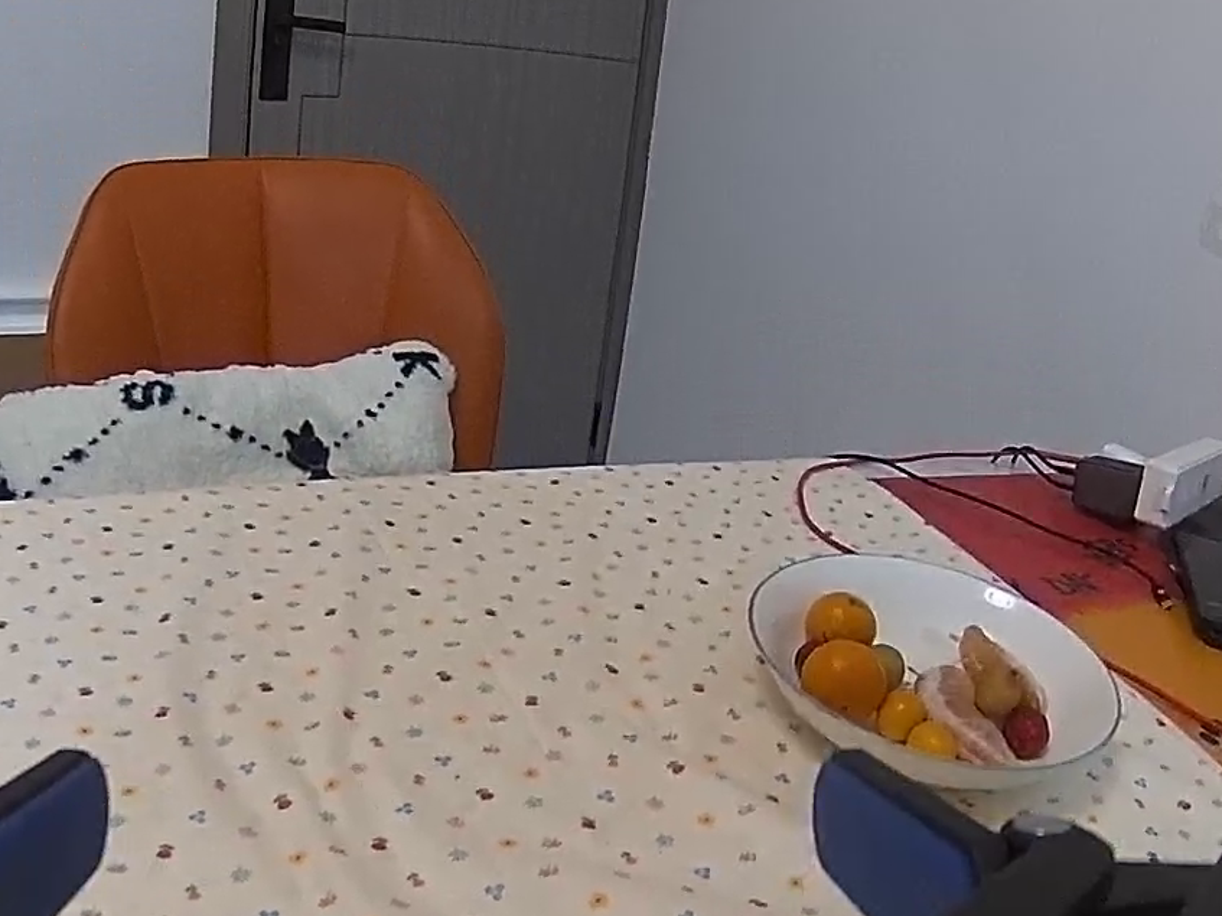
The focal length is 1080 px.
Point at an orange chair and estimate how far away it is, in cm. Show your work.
Pixel: (271, 293)
Edges: (68, 243), (503, 331)
Size in the image = √((503 − 68)² + (331 − 243)²) = 444 px
Physical size ≈ 45.3 cm
Depth = focal length × physical size ÷ size in the image = 1080 × 45.3 ÷ 444 = 110.2 cm
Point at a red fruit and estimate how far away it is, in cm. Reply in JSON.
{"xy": [1029, 729], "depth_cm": 47.1}
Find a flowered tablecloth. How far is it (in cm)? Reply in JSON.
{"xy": [365, 697], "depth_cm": 49.9}
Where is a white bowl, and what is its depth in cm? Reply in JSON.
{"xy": [1051, 639], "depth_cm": 53.6}
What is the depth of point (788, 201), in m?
1.678
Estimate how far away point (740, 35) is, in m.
1.757
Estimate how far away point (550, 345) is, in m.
2.248
